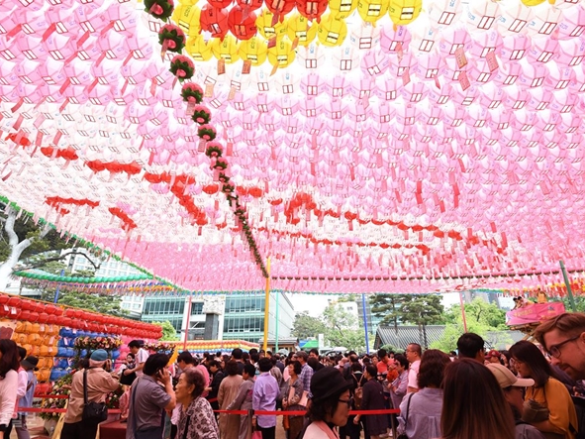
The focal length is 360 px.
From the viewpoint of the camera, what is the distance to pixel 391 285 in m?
12.9

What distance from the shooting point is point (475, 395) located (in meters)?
1.17

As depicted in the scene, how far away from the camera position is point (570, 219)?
24.7 feet

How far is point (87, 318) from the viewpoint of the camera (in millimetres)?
11314

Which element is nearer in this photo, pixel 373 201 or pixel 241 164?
pixel 241 164

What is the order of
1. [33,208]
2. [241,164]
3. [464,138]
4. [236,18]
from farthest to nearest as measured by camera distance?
[33,208] → [241,164] → [464,138] → [236,18]

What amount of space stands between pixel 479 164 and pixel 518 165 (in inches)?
20.4

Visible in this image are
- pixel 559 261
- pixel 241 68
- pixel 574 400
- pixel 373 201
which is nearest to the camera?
pixel 574 400

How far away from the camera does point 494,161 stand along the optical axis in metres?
5.06

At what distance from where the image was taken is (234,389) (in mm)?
4909

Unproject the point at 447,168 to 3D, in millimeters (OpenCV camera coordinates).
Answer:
(2331, -755, 5266)

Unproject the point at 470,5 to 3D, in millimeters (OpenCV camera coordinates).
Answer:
(1482, -1775, 2914)

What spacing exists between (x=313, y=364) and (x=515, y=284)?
41.7ft

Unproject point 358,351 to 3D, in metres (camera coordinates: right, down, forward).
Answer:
(7.35, 14.52, 39.15)

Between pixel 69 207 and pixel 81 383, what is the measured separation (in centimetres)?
531

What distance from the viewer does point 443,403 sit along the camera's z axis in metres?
1.25

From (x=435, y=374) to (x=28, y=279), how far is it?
19.9 m

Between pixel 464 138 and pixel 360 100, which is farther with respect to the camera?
pixel 464 138

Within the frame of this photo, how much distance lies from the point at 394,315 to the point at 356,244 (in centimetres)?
2235

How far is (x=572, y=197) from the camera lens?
255 inches

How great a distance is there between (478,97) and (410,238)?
587 centimetres

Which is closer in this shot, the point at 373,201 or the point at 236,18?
the point at 236,18

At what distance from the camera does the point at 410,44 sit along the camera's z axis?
335 centimetres
